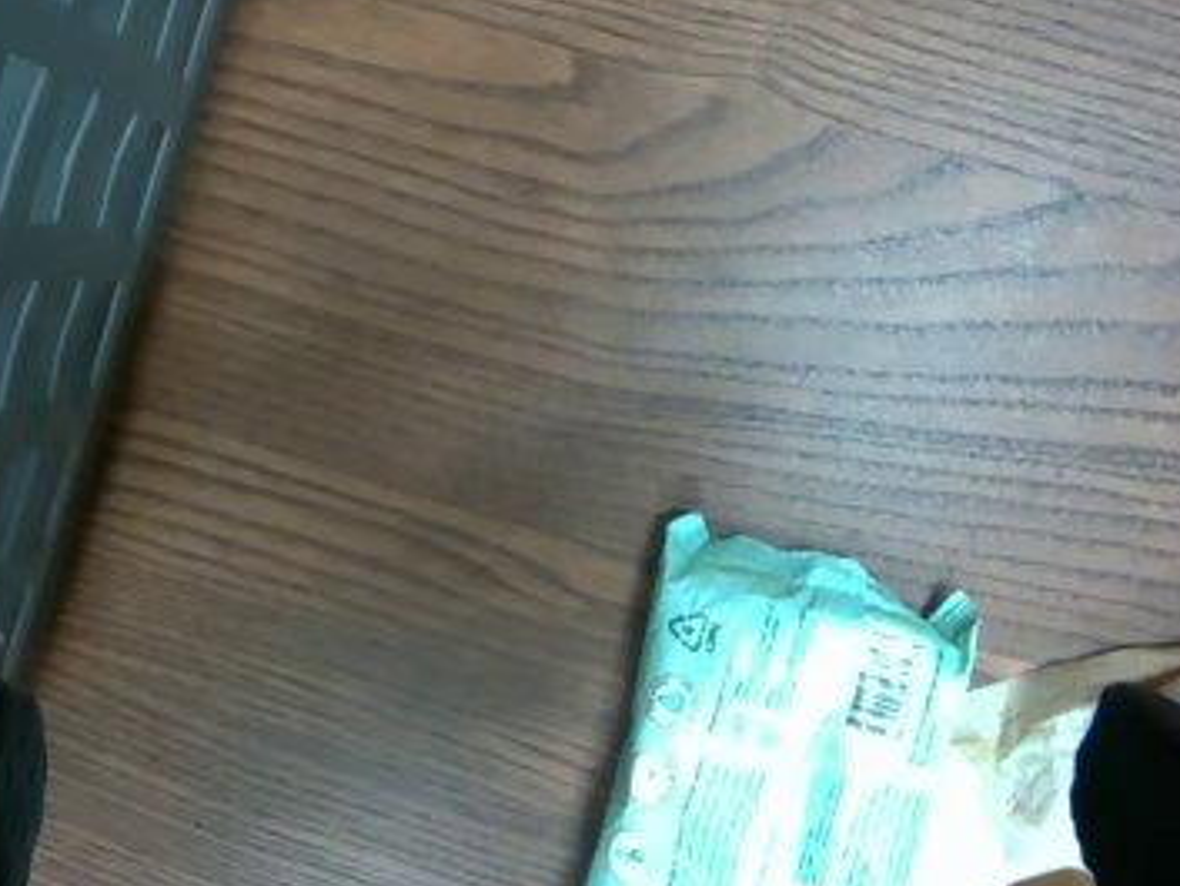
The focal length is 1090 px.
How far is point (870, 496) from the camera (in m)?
0.278
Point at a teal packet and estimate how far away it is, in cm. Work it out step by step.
Pixel: (800, 683)
Edge pixels: (633, 729), (926, 799)
Span in the image = √((926 - 633)² + (799 - 729)²) = 301 px
Real span ≈ 7.0 cm
Distance = focal length · real span / span in the image = 1090 · 7.0 / 301 = 25.3 cm
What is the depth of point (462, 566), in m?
0.286
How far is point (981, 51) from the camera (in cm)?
27.4
